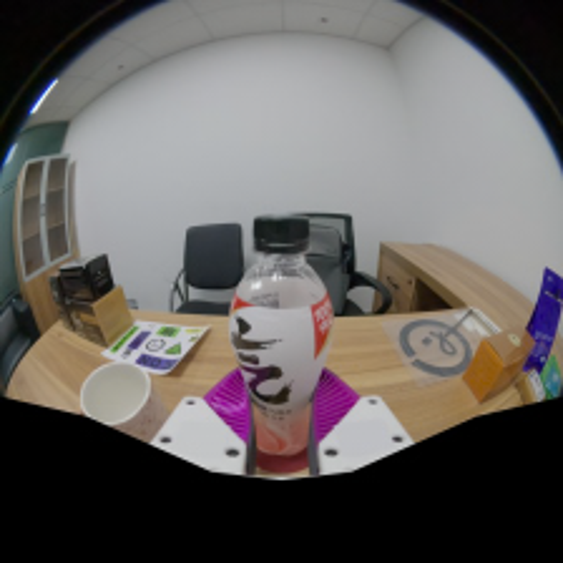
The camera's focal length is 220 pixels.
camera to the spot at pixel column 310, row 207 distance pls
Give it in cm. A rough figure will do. 140 cm
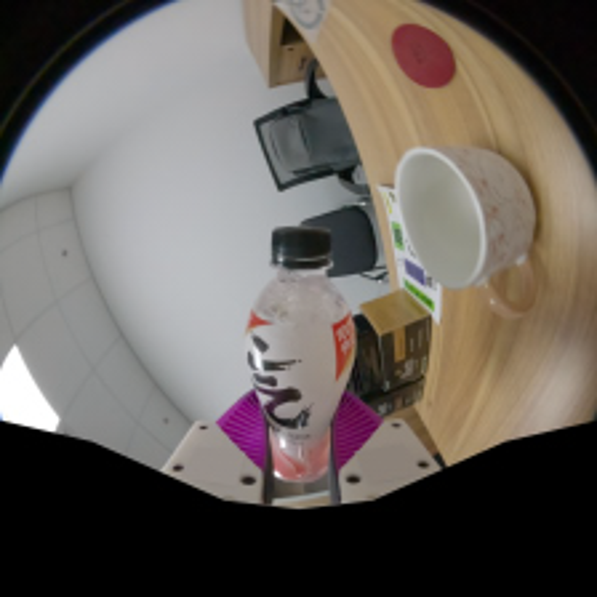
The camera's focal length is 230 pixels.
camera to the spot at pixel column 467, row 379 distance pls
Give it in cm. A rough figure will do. 25 cm
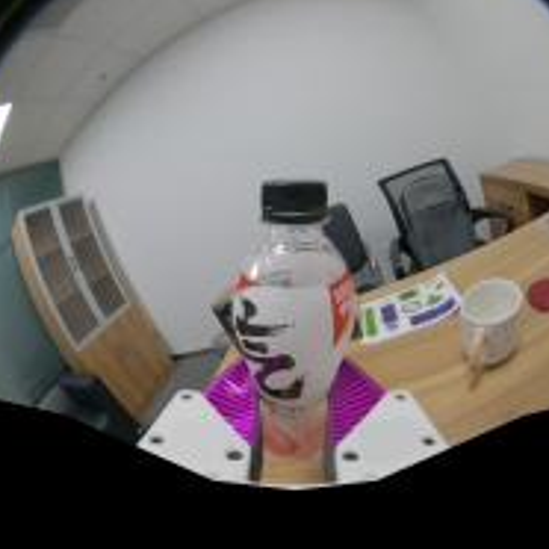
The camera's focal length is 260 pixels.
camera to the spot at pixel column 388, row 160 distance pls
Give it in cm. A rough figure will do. 138 cm
